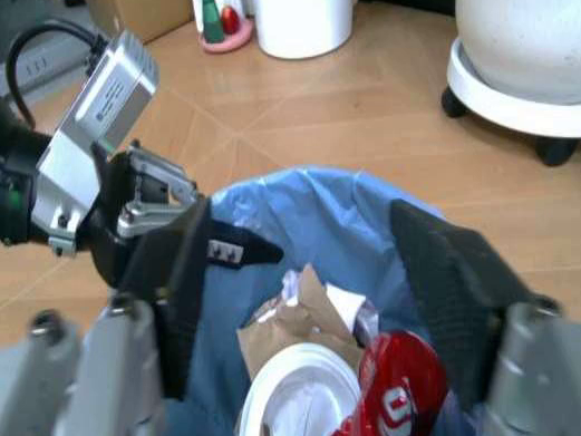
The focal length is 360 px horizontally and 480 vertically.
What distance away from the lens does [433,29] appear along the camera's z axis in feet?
4.140

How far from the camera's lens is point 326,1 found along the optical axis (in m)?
1.158

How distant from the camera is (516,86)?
76.0 centimetres

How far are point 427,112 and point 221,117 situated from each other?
1.882ft

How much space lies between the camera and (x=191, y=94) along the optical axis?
1189 mm

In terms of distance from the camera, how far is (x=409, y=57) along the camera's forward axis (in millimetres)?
1163

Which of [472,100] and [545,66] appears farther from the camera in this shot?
[472,100]

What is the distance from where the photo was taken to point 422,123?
3.071 feet

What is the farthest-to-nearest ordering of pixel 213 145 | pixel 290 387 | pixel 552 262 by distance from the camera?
pixel 213 145
pixel 552 262
pixel 290 387

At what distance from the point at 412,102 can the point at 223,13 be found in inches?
30.74

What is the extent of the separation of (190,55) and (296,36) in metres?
0.454

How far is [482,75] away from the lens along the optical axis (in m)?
0.814

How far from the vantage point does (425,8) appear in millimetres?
1370

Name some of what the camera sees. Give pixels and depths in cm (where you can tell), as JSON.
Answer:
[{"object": "red wrapper", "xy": [385, 403]}, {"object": "white disc", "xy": [284, 403], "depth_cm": 23.4}]

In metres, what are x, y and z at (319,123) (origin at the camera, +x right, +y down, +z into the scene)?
(0.077, -0.193, 0.990)

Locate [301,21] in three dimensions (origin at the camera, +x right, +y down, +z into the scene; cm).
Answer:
(3.4, -47.8, 117.4)

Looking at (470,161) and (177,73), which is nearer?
(470,161)

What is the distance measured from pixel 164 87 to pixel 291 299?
1148mm
